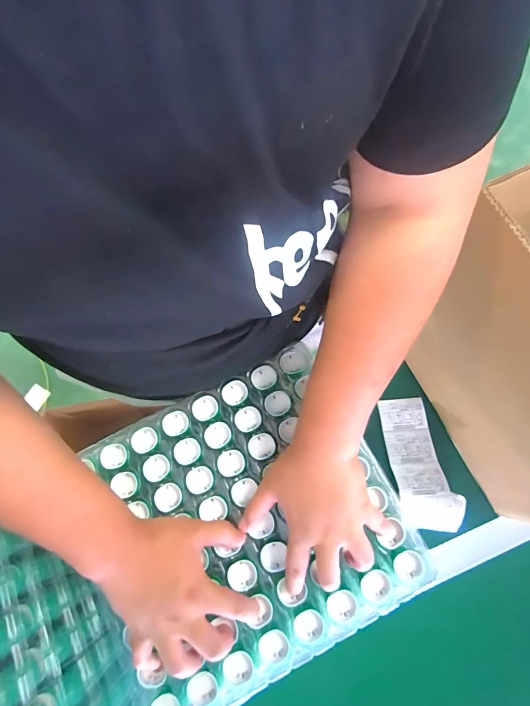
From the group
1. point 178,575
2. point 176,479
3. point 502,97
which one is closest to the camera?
point 502,97

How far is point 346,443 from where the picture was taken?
34.7 centimetres

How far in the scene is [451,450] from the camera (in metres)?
0.597

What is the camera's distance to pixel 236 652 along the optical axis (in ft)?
1.251

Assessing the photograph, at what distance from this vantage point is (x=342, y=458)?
1.154ft

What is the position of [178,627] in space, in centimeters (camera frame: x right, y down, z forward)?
(-7.9, 25.2, 34.5)

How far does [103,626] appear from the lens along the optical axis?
1.401 ft

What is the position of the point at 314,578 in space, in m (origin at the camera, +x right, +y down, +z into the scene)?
(0.052, 0.236, 0.394)

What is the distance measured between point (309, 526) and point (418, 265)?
0.838ft

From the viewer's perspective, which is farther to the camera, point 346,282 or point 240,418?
point 240,418

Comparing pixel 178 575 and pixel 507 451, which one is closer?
pixel 178 575

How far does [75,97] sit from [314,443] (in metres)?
0.302

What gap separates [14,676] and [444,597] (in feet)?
1.925

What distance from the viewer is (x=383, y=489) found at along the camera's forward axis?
1.372 feet

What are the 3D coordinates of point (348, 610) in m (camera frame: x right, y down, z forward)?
(0.087, 0.267, 0.392)

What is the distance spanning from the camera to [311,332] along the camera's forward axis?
50.2cm

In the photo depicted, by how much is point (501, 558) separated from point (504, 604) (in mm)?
62

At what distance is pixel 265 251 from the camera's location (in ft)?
0.857

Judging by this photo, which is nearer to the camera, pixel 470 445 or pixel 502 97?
pixel 502 97

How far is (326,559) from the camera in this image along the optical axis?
357 millimetres

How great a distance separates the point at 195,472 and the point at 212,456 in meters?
0.032

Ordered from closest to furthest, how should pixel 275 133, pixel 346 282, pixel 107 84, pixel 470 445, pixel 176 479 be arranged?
pixel 107 84 → pixel 275 133 → pixel 346 282 → pixel 176 479 → pixel 470 445

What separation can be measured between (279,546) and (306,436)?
0.472ft
